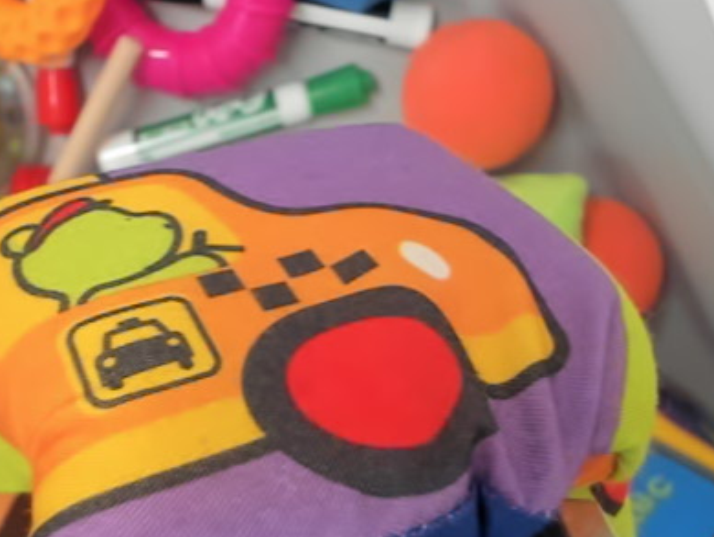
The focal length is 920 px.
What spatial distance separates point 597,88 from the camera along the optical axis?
359 mm

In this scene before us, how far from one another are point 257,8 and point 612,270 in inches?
6.84

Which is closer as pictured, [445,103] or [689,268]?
[445,103]

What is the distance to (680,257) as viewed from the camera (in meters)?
0.398

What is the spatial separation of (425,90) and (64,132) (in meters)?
0.156

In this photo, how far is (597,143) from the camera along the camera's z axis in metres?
0.397

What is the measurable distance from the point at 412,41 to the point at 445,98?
0.041 meters

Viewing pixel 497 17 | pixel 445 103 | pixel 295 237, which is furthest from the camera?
pixel 497 17

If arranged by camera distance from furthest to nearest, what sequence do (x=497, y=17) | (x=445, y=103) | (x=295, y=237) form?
(x=497, y=17), (x=445, y=103), (x=295, y=237)

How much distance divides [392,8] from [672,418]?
20.4 cm

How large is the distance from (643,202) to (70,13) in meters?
0.242

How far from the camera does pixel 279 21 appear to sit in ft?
1.195

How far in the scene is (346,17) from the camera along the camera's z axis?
0.383 meters

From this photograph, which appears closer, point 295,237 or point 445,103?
point 295,237

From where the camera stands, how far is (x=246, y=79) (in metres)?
0.400

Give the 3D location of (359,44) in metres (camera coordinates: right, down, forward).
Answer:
(0.001, -0.096, 0.400)

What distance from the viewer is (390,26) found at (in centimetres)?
38.5

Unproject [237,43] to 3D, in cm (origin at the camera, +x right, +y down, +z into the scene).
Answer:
(-4.8, -8.9, 36.7)

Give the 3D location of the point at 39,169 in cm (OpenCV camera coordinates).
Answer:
(-13.9, -4.3, 39.9)

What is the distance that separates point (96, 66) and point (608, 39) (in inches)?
8.35

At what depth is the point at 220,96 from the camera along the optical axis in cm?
40.4

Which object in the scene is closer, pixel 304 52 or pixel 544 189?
pixel 544 189

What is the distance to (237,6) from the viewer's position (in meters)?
0.361
